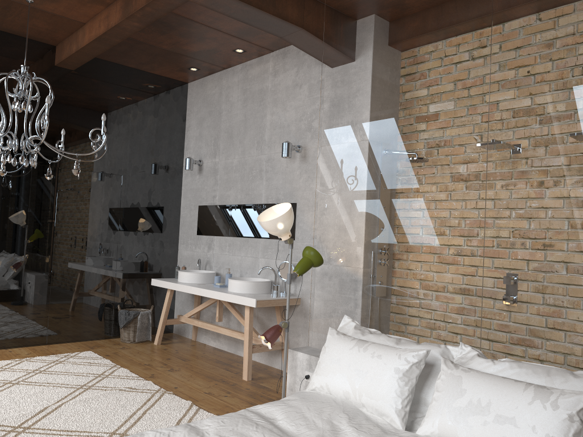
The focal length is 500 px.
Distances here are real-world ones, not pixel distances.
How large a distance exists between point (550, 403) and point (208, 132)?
201 inches

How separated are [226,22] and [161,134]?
7.20 ft

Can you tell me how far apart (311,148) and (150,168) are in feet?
8.23

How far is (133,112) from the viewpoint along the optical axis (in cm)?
632

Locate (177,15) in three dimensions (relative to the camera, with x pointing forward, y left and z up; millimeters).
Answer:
(4737, 1066, 1904)

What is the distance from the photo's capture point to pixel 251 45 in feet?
17.6

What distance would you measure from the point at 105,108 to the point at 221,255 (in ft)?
7.44

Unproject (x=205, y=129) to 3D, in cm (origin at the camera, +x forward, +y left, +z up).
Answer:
(644, 109, 114)

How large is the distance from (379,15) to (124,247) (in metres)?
4.18

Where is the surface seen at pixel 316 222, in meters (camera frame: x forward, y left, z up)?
(3.97, -0.19, -0.03)

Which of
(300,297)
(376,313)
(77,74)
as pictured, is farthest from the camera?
(77,74)

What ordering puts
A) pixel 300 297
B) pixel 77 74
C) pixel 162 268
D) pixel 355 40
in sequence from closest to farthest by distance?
pixel 355 40
pixel 300 297
pixel 77 74
pixel 162 268

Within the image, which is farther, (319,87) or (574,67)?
(319,87)

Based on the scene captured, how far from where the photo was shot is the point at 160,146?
21.6 feet

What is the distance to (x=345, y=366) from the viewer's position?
2.88m

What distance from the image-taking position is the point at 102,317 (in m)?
6.06

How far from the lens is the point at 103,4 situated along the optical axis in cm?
459

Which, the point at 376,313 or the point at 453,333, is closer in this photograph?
the point at 453,333

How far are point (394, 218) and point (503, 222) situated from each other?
75 cm

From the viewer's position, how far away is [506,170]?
2.88 meters

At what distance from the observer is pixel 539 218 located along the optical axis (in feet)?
8.94

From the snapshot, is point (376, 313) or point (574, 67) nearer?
point (574, 67)

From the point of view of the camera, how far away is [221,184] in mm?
6093
